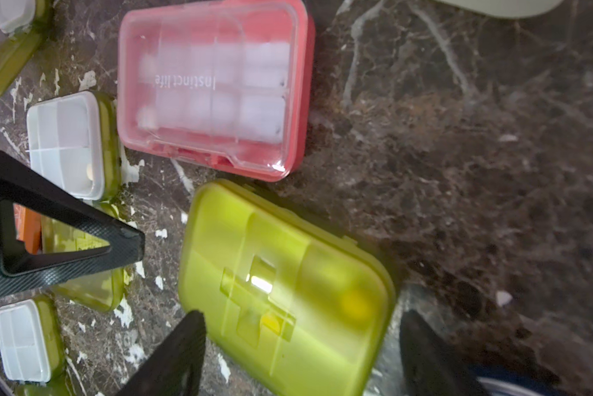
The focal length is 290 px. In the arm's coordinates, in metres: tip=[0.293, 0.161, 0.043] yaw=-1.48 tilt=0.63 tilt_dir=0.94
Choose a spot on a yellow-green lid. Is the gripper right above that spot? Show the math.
Yellow-green lid: at (292, 294)
Where the gripper would land: (319, 305)
Offset right in the picture ≈ -0.012 m
Offset up in the picture ≈ 0.001 m
Picture right, in the arm's axes = (cos(yaw), sin(yaw)) = (cos(-1.48), sin(-1.48)) = (0.091, -0.996)
Picture up, in the arm's axes = (-sin(yaw), cos(yaw)) = (0.996, 0.091)
Move = offset right * picture right + offset up * picture up = -0.012 * (0.091, -0.996) + 0.001 * (0.996, 0.091) = (0.000, 0.012) m
Target = tip + move = (0.293, 0.161) + (0.000, 0.012) = (0.293, 0.173) m
Distance to move = sqrt(0.000^2 + 0.012^2) = 0.012 m
Lined up (within 0.02 m)? 0.012 < 0.02, so yes
